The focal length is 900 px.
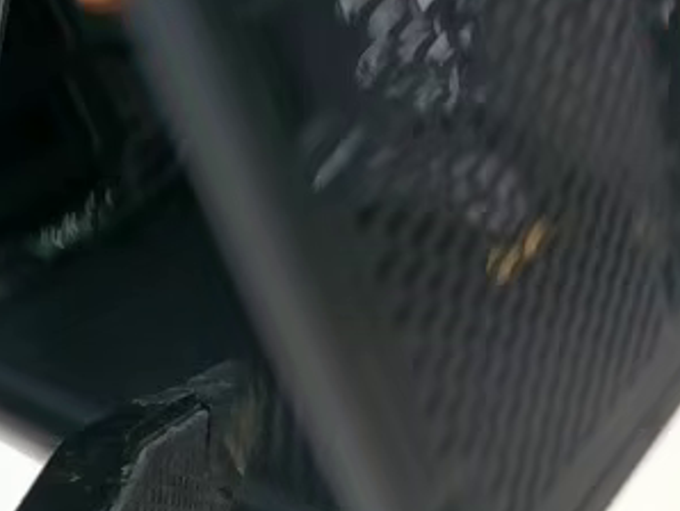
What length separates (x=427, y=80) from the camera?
16.0cm

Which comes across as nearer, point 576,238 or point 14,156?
point 576,238

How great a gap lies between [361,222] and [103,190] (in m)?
0.299

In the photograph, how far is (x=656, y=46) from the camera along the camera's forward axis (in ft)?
0.709

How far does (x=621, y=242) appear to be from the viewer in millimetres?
218

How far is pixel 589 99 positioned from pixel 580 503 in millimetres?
102

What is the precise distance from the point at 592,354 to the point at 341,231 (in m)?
0.094

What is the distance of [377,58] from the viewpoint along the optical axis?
0.495 ft

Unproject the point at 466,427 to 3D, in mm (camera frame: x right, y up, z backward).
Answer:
(26, -36, -182)

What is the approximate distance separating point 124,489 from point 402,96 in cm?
9.9

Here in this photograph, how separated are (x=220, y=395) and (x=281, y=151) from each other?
0.054 meters

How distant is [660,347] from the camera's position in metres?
0.242

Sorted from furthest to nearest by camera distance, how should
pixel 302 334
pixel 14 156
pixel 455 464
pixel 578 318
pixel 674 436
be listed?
pixel 14 156 → pixel 674 436 → pixel 578 318 → pixel 455 464 → pixel 302 334

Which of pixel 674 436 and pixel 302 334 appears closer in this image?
pixel 302 334

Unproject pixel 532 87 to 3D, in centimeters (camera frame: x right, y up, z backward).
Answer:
(3.9, 3.4, -18.3)

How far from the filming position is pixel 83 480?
0.075 metres

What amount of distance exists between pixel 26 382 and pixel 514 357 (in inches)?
8.64

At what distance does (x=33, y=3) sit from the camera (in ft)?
1.300

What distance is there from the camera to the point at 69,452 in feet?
0.263

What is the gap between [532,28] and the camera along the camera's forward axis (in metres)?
0.180

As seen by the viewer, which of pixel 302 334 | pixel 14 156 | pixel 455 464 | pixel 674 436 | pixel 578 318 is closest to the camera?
pixel 302 334

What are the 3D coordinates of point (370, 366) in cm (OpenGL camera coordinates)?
(0.6, -2.0, -16.1)
